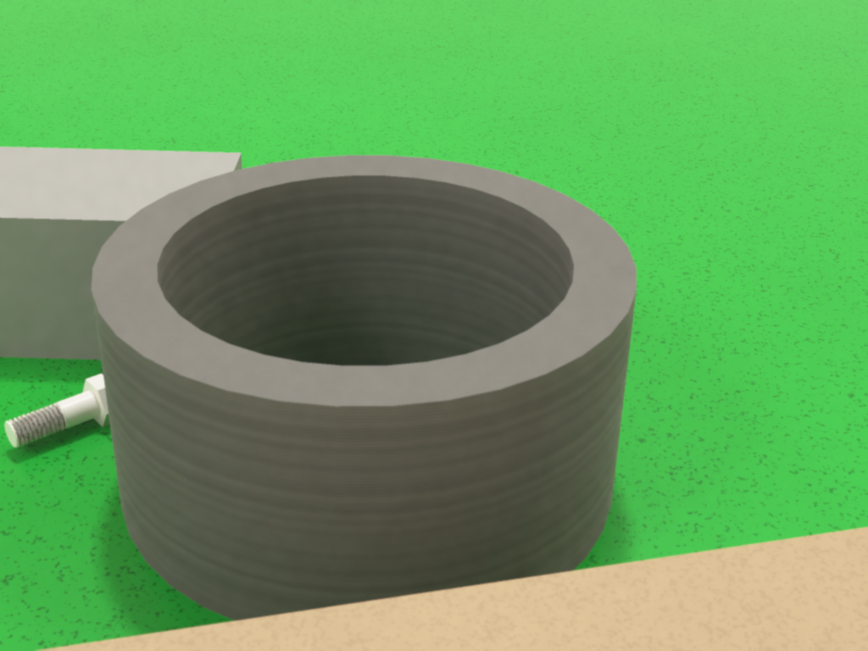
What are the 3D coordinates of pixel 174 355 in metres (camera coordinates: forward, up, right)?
(0.192, -0.005, -0.041)

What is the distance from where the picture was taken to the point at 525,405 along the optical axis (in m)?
0.190

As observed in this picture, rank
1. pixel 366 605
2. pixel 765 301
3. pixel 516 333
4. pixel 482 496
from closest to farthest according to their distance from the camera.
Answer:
1. pixel 366 605
2. pixel 482 496
3. pixel 516 333
4. pixel 765 301

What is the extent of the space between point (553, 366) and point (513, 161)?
0.207m

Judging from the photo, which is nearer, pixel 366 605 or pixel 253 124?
pixel 366 605

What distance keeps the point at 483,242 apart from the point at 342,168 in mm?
34

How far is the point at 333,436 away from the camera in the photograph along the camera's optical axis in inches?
7.22

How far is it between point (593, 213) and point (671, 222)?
0.382ft

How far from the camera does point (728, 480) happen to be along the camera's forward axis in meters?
0.246

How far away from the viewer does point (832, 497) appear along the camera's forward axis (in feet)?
0.793

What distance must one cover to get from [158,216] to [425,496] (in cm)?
8.5

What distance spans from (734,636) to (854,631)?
0.63 inches

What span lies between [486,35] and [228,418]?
354mm

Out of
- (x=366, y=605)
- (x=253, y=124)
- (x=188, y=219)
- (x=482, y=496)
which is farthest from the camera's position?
(x=253, y=124)

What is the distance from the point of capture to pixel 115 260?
0.722 ft

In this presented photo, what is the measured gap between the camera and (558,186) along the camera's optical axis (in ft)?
1.225

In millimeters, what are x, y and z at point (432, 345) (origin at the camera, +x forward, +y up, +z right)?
(274, -5, 0)

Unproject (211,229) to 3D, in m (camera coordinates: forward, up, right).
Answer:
(0.243, 0.019, -0.045)

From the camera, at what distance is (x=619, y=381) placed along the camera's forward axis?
21.4 centimetres

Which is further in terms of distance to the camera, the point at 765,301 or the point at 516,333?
the point at 765,301

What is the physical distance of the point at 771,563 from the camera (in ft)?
0.557

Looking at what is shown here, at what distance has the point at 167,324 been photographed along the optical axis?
0.201m
